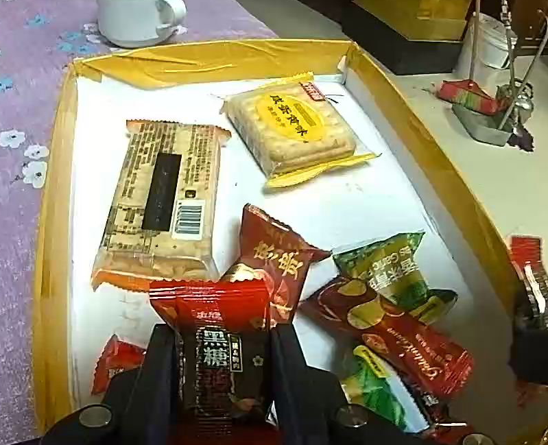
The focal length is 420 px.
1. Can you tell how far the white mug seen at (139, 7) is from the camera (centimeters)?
It's 33.3 centimeters away.
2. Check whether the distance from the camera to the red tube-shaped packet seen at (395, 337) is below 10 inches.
Yes.
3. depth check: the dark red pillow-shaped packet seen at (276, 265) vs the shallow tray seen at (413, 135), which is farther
I think the shallow tray.
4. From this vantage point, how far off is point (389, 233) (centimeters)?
25.7 centimeters, roughly.
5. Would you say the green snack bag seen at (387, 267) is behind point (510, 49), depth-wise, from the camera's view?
No.
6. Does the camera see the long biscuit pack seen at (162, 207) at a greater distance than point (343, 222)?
No.
